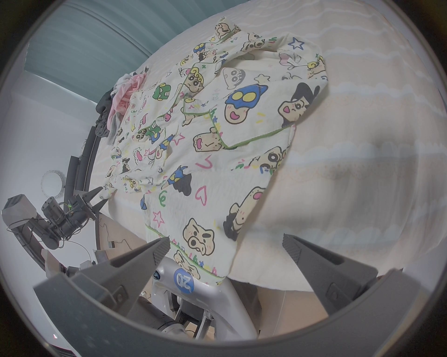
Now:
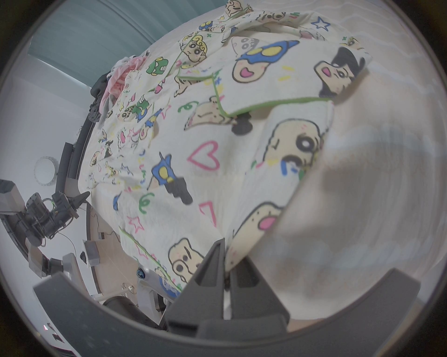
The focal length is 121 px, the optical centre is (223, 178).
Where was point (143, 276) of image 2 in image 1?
[158, 277]
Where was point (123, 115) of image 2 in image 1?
[137, 136]
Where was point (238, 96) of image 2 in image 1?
[229, 133]
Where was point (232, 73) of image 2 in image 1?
[225, 115]
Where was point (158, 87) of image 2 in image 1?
[167, 115]
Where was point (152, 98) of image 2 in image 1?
[163, 124]
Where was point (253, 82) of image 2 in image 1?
[240, 124]
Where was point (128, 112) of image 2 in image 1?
[142, 134]
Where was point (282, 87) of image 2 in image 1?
[257, 127]
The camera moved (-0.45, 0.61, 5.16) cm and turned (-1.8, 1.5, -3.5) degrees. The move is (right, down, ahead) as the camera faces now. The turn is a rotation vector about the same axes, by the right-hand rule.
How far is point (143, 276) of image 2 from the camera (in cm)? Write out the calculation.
Same point in image 1: (158, 277)
Lens distortion: too large to triangulate
Depth by eye ≈ 31.9 cm
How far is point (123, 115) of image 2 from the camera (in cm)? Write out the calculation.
Same point in image 1: (137, 136)
Lens distortion: too large to triangulate
Depth by eye ≈ 18.7 cm
